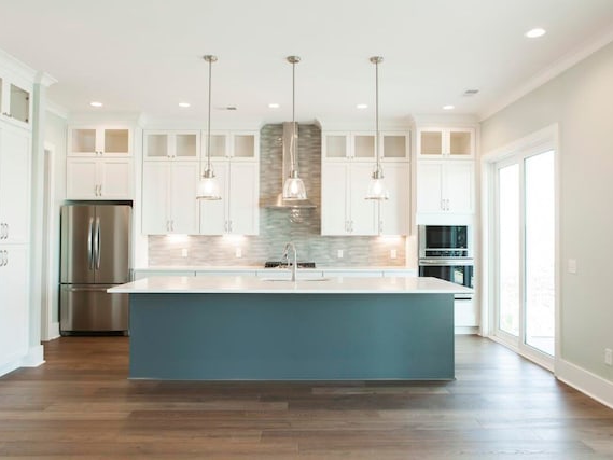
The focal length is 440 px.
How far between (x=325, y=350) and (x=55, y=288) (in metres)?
3.78

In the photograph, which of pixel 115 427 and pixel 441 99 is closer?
pixel 115 427

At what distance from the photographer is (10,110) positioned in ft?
13.4

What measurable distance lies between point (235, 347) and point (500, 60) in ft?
11.3

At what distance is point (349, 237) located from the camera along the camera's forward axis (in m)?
6.32

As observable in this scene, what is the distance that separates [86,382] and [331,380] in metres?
2.10

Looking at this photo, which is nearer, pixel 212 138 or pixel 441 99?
pixel 441 99

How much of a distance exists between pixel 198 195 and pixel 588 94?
335cm

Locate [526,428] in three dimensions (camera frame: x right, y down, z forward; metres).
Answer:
(1.45, 1.31, 2.94)

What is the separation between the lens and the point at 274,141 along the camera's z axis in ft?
20.7

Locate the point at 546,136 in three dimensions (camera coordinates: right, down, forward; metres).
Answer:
(2.29, -0.89, 4.23)

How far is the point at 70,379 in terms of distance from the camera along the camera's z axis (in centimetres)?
392

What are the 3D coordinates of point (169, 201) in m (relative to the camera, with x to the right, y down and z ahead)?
(-1.85, -0.38, 6.02)

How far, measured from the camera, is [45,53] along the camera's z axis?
3.89 meters

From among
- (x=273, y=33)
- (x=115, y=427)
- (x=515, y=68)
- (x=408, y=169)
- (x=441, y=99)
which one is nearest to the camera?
(x=115, y=427)

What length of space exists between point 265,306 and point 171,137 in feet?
10.9

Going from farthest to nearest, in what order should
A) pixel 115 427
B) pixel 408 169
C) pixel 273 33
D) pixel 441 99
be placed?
pixel 408 169
pixel 441 99
pixel 273 33
pixel 115 427

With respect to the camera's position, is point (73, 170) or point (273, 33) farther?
point (73, 170)

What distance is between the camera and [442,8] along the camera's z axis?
3.06m

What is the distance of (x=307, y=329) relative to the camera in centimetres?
384

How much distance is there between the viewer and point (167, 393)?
356cm

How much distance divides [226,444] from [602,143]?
3.50 metres

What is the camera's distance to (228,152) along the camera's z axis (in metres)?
6.08
